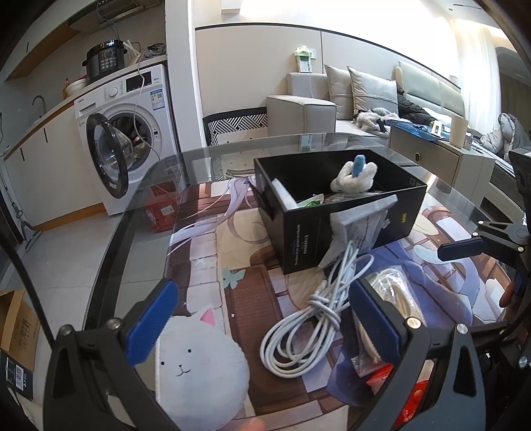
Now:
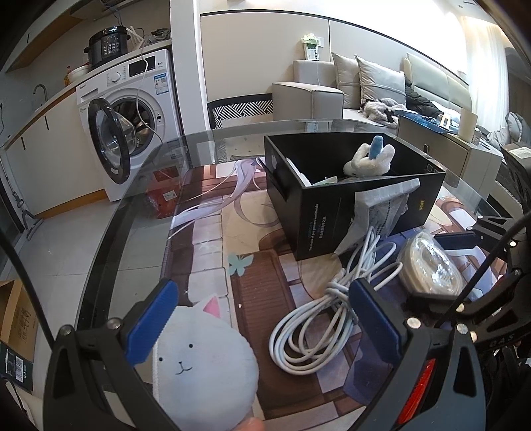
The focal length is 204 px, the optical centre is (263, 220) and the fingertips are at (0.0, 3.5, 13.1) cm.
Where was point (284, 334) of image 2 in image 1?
[273, 341]
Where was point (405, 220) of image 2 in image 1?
[388, 233]
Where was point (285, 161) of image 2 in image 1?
[270, 184]
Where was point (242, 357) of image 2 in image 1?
[235, 360]
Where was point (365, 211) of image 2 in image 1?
[342, 229]
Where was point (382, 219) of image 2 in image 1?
[362, 234]
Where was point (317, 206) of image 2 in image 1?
[299, 226]
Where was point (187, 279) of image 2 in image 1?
[185, 292]
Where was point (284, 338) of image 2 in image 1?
[273, 344]
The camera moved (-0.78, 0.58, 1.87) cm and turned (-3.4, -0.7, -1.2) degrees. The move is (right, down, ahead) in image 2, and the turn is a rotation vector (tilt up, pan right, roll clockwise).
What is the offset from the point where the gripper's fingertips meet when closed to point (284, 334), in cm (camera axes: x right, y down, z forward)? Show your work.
In image 1: (273, 341)
Lens distortion: too large to triangulate
Estimated depth: about 11.9 cm
Right of the camera: about 1.4 cm
Down from the camera: about 7.6 cm
Offset = (right, down, depth) - fingertips = (1.4, 7.6, 11.9) - (0.0, 3.5, 13.1) = (1.4, 4.1, -1.2) cm
Between the fingers? no
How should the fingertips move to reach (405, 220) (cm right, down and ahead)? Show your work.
In image 1: (388, 233)
Lens distortion: too large to triangulate
Estimated depth: about 17.8 cm
Right of the camera: about 15.1 cm
Down from the camera: about 0.1 cm
Offset = (right, down, depth) - fingertips = (15.1, 0.1, 17.8) - (0.0, 3.5, 13.1) = (15.1, -3.4, 4.7) cm
Between the fingers? no
